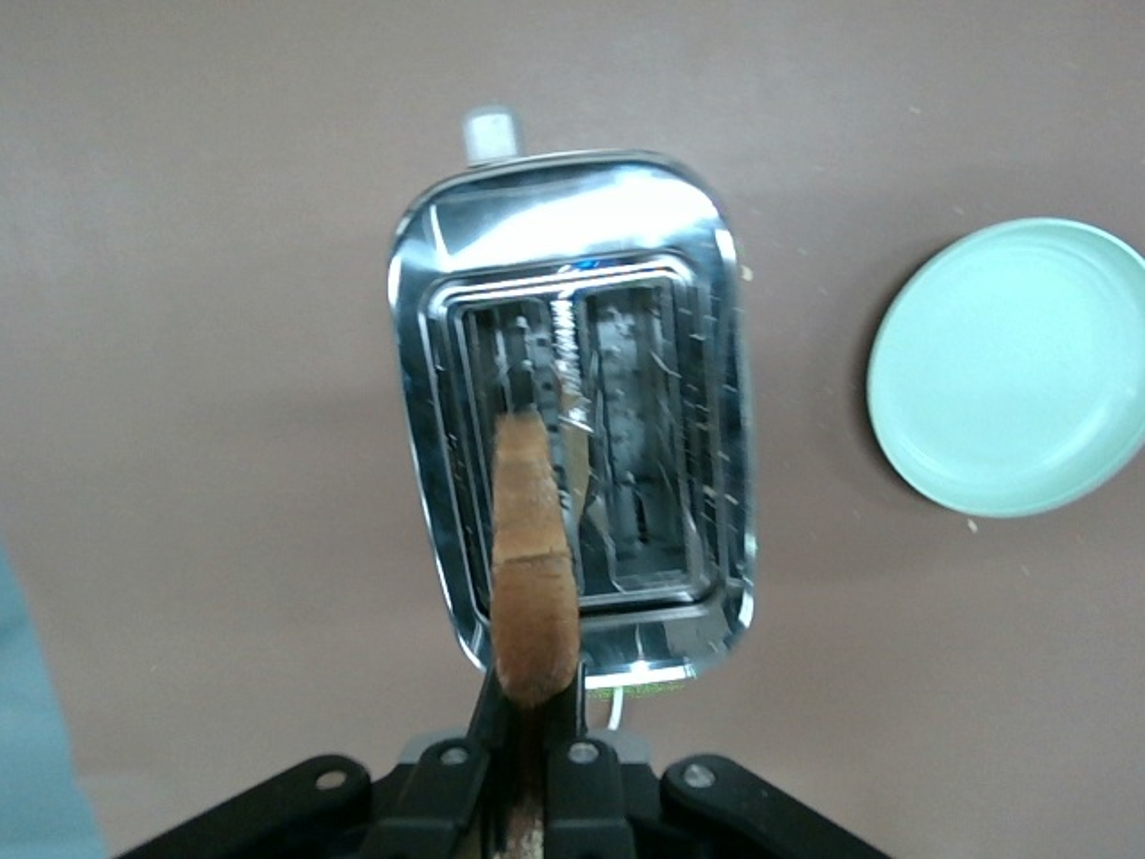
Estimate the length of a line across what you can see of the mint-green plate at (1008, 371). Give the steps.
Physical span ≈ 20.0 cm
Edges: (1006, 222), (1006, 516)
Span in the image = 516 - 222 = 294 px
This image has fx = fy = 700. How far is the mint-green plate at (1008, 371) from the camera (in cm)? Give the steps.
Depth = focal length × physical span / span in the image = 700 × 20.0 / 294 = 47.6 cm
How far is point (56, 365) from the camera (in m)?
0.485
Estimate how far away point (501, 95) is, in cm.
43.8
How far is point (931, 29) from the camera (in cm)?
42.5
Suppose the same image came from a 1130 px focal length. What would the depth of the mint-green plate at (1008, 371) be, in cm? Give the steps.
Depth = focal length × physical span / span in the image = 1130 × 20.0 / 294 = 76.9 cm
